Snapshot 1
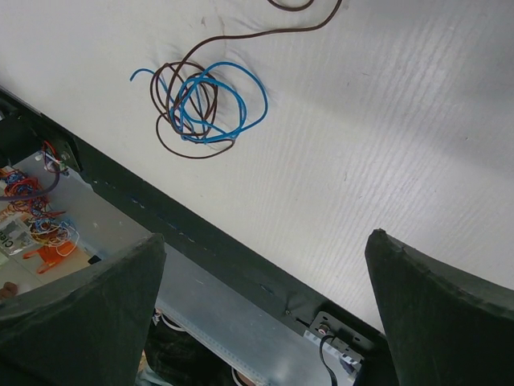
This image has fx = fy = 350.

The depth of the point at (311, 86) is 21.2 cm.
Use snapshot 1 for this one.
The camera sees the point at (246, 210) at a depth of 34.4 cm.
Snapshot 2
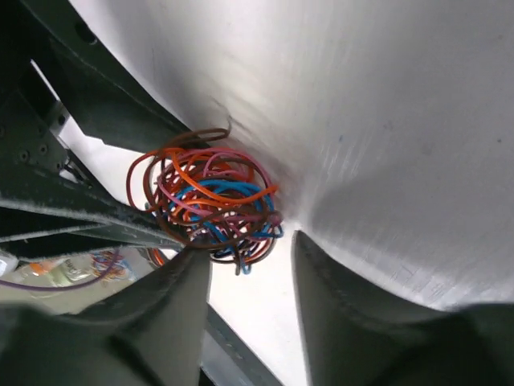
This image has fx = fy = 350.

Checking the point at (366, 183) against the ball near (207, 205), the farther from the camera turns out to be the ball near (207, 205).
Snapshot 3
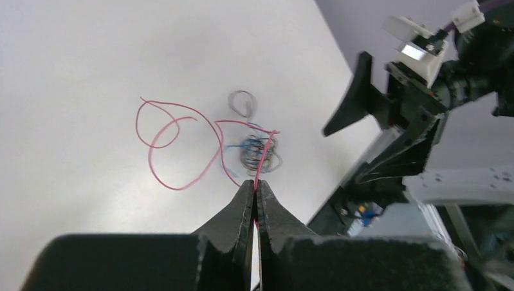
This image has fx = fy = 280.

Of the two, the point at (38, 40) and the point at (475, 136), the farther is the point at (475, 136).
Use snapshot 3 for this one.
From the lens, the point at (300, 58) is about 68.2 cm away.
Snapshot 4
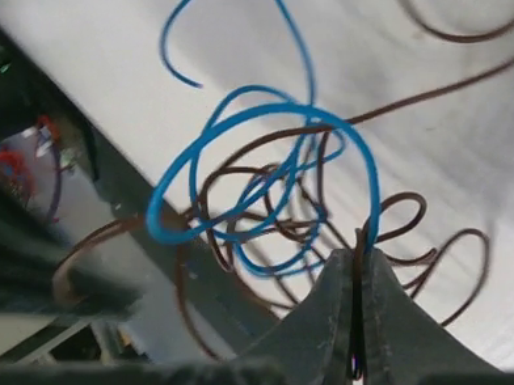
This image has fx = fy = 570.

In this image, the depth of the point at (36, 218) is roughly 19.0 cm.
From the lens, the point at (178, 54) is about 27.3 cm away.
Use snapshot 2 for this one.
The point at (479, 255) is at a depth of 9.9 cm.
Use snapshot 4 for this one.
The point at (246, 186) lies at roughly 28.7 cm from the camera.
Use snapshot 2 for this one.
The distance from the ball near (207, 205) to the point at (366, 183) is 6.7 cm.
